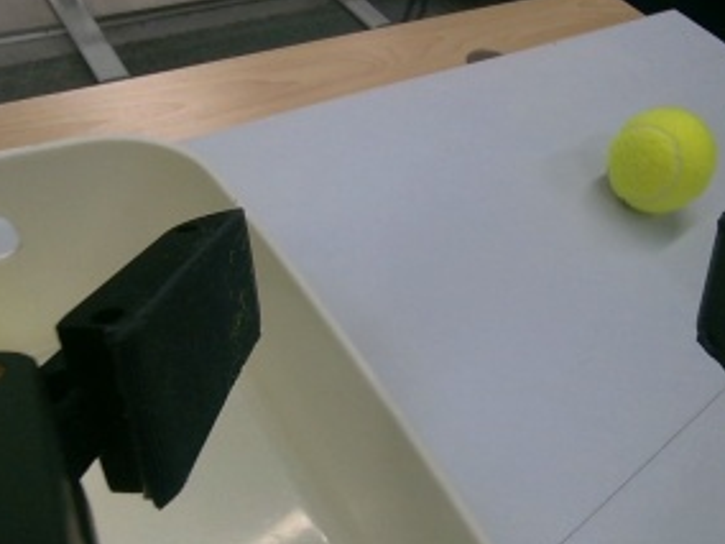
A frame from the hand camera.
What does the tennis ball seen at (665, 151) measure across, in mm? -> 63 millimetres.
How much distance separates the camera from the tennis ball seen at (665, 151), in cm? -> 33.0 centimetres.
